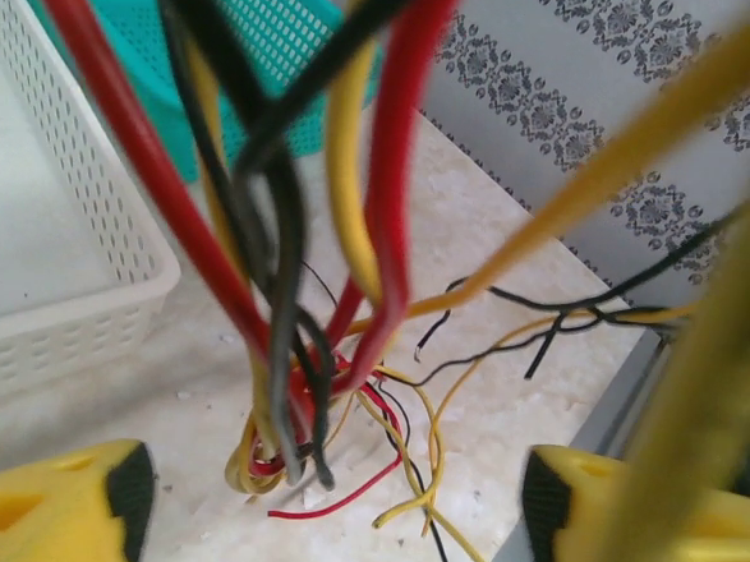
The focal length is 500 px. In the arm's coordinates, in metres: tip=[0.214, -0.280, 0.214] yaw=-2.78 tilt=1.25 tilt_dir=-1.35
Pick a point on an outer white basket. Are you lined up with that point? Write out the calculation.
Outer white basket: at (55, 266)
Spot straight below the gripper: below the picture
Offset right in the picture ≈ -0.112 m
Offset up in the picture ≈ 0.187 m
Picture right, in the arm's axes = (cos(yaw), sin(yaw)) = (cos(-2.78), sin(-2.78)) = (-0.935, -0.354)
Picture up, in the arm's axes = (-sin(yaw), cos(yaw)) = (0.354, -0.935)
Move = offset right × picture right + offset up × picture up = -0.112 × (-0.935, -0.354) + 0.187 × (0.354, -0.935) = (0.171, -0.135) m
Goal = tip + move = (0.214, -0.280) + (0.171, -0.135) = (0.385, -0.415) m
Distance to move = √(0.171² + (-0.135)²) = 0.218 m
Lined up (within 0.02 m)? 0.218 ≥ 0.02, so no
